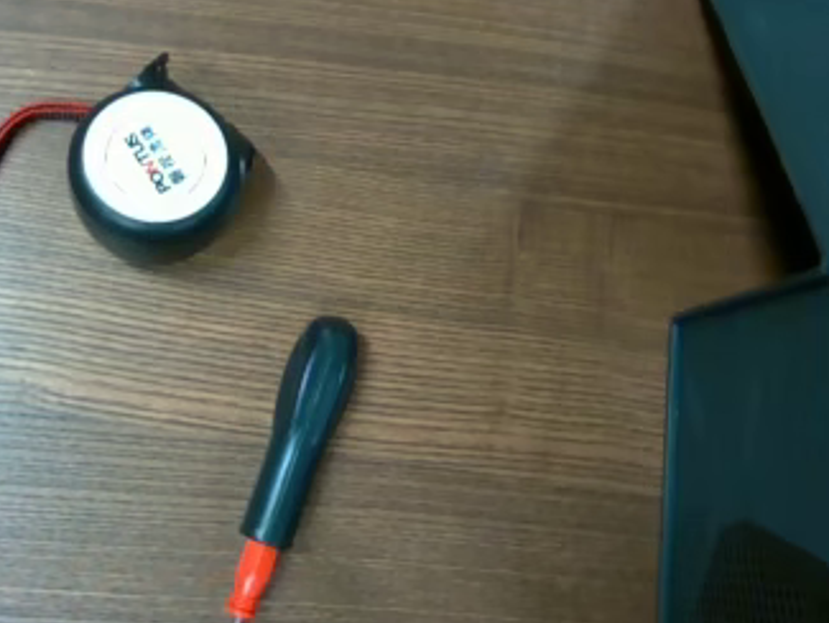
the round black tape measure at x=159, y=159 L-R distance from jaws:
4.9 centimeters left
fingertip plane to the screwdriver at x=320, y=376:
15.5 centimeters
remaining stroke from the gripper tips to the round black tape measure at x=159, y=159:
17.4 centimeters
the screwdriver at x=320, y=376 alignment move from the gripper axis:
0.1 centimeters right / 7.7 centimeters down
